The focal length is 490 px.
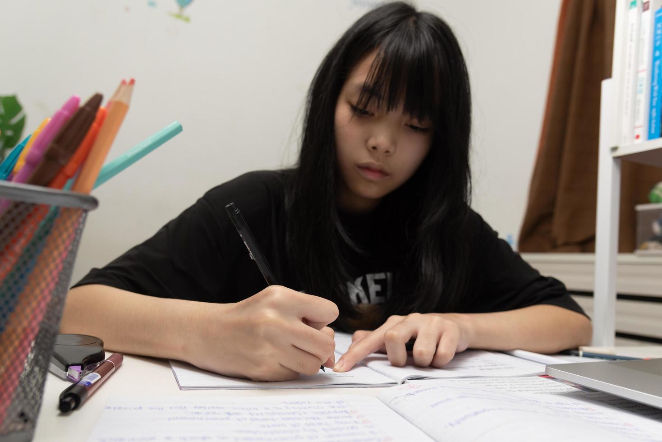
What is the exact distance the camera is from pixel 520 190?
1.89 m

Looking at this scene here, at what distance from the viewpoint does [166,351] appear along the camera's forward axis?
498 mm

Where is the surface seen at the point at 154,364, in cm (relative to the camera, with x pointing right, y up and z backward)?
(-18, -15, -50)

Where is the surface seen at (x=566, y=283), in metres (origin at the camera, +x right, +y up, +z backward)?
(0.74, -0.20, -1.53)

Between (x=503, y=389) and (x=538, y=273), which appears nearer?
(x=503, y=389)

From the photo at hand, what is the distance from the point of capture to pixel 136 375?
0.45 metres

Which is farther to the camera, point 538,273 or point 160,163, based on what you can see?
point 160,163

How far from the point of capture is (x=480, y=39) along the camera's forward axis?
187 centimetres

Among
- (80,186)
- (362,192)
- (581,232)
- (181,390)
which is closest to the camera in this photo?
(80,186)

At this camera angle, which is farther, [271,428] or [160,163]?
[160,163]

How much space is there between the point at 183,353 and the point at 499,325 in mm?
438

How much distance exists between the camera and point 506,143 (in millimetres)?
1878

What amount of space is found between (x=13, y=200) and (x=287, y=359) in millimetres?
266

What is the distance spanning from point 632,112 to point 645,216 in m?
0.79

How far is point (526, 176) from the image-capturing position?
188 cm

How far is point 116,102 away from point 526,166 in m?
1.84

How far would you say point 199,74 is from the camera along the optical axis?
137cm

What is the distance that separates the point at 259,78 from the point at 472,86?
0.88 metres

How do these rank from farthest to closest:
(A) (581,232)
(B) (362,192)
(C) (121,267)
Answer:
(A) (581,232) → (B) (362,192) → (C) (121,267)

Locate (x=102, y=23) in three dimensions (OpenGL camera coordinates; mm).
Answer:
(-599, 517, -1275)

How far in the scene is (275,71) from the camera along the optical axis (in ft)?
4.85

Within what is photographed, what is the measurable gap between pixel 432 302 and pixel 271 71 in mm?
942

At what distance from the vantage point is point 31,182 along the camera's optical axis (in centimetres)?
26
